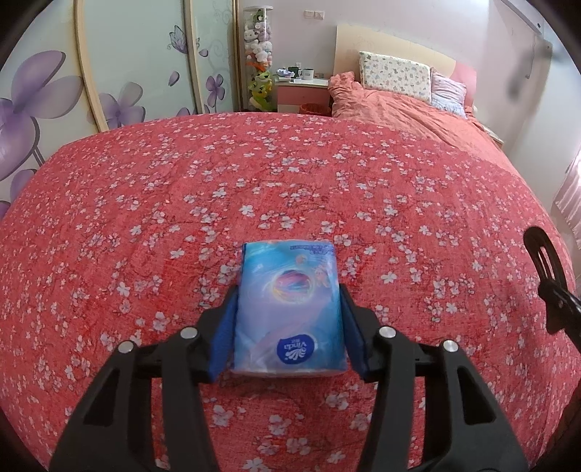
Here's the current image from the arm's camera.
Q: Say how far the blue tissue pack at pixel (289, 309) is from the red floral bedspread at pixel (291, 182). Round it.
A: approximately 13 centimetres
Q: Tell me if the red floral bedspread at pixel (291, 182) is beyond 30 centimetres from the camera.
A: no
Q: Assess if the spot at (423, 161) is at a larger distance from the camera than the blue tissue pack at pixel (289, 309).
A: yes
